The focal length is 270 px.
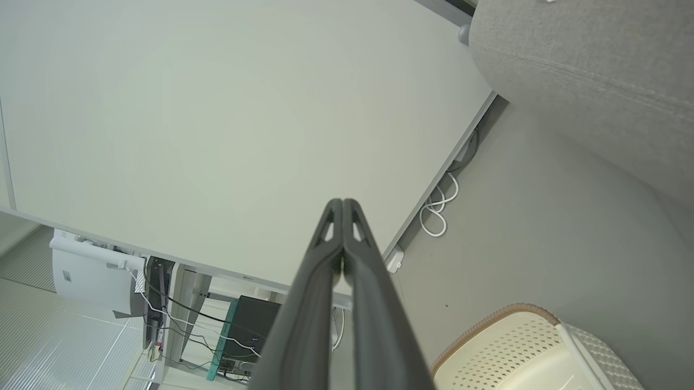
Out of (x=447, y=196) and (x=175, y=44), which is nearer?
(x=175, y=44)

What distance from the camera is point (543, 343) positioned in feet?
1.355

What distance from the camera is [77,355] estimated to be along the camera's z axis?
229.7 centimetres

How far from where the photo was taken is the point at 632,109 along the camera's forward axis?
0.543ft

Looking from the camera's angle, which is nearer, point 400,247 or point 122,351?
point 400,247

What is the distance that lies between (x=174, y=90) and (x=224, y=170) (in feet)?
0.760

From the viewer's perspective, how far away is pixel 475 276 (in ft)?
2.108

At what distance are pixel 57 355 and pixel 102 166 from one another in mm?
2915

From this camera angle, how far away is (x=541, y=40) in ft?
0.764

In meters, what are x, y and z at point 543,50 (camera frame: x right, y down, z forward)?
(0.183, -0.133, 0.233)

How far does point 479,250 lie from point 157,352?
185.3 cm

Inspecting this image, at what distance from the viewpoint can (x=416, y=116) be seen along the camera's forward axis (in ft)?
2.313

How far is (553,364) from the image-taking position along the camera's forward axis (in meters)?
0.417

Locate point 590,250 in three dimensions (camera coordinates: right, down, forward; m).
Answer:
(0.422, 0.095, 0.436)

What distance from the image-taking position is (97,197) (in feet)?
2.496

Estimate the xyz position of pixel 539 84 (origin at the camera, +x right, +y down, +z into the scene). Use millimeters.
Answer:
(193, -110, 254)

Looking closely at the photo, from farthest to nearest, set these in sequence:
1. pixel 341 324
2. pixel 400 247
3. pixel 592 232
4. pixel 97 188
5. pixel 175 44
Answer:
pixel 341 324 > pixel 400 247 > pixel 97 188 > pixel 175 44 > pixel 592 232

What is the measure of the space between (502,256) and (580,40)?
0.510 metres

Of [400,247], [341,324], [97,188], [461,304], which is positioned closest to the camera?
[461,304]

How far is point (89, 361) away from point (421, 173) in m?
3.381

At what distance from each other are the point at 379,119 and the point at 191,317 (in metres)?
1.357

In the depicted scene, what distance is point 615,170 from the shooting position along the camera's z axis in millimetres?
435

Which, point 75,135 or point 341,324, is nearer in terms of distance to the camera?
point 75,135
